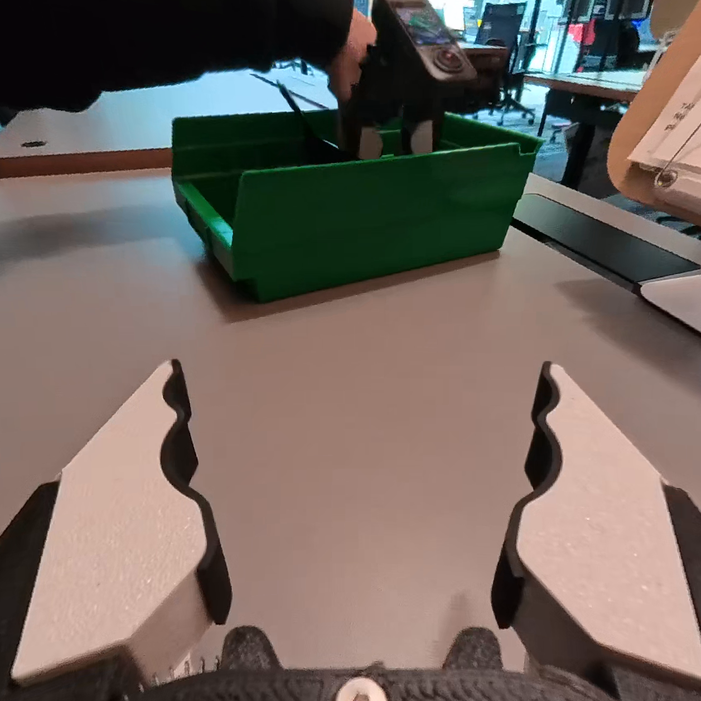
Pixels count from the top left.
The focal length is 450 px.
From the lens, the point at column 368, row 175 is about 0.35 metres away.
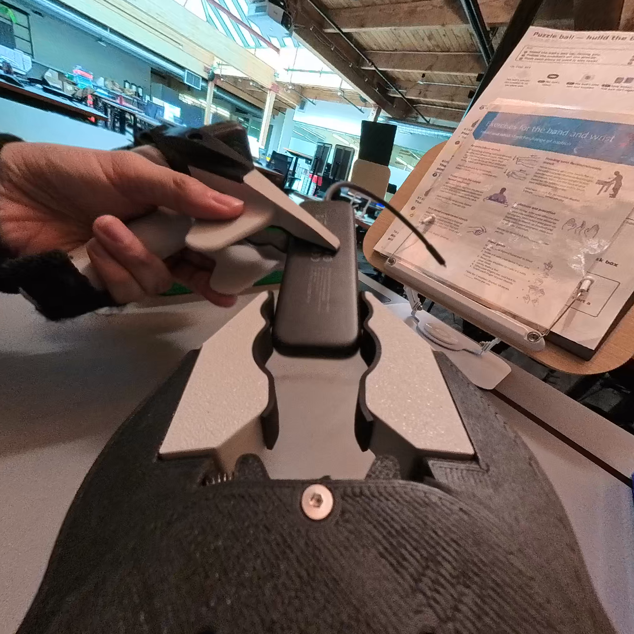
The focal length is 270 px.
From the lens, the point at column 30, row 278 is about 0.13 metres away.
